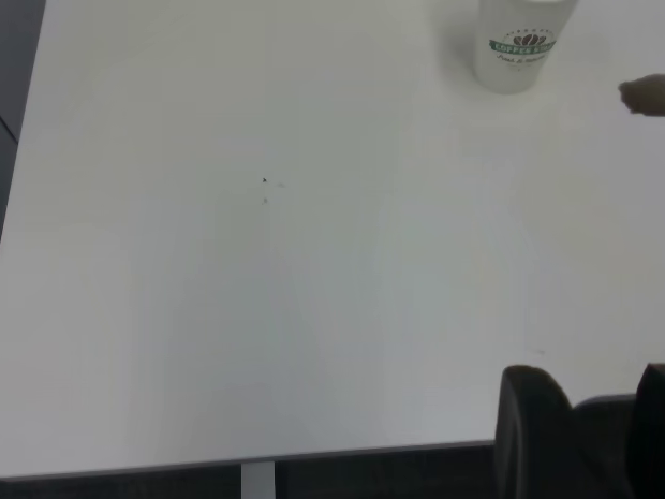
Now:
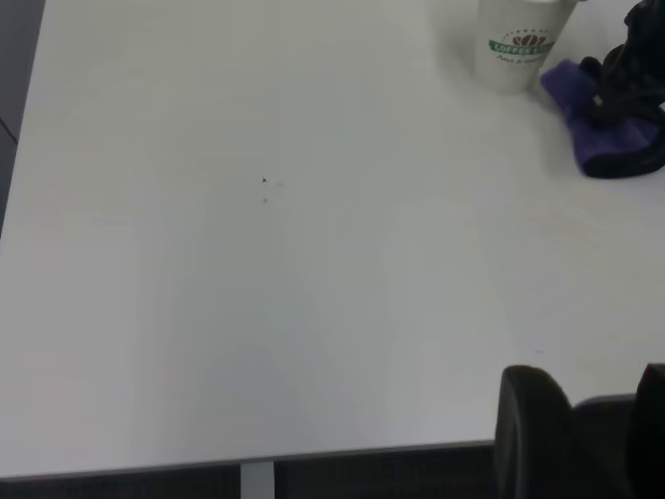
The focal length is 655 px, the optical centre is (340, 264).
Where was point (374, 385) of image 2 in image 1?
[374, 385]
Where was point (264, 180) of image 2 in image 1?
[264, 180]
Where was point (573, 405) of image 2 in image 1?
[573, 405]
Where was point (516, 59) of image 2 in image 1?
[517, 59]
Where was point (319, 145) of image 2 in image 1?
[319, 145]
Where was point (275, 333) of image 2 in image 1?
[274, 333]
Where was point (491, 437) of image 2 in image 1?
[492, 437]
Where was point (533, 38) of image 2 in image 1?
[534, 37]
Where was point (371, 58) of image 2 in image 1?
[372, 58]
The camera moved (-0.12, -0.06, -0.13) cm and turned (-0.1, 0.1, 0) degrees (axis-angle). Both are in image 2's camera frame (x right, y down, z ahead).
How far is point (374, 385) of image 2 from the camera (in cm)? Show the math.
In image 1: (374, 385)
Lens distortion: small
With the camera's turn undone = (374, 385) rotated by (0.1, -0.1, 0) degrees = (373, 384)
Parallax in x = 373 - 374 = -1 px, too small to triangulate
Depth ≈ 49.5 cm
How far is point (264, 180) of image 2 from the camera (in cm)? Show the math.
In image 1: (264, 180)
Lens distortion: small
With the camera's turn undone = (264, 180) rotated by (0.1, -0.1, 0) degrees = (263, 179)
Parallax in x = 263 - 264 = -1 px, too small to triangulate
Depth ≈ 57.5 cm
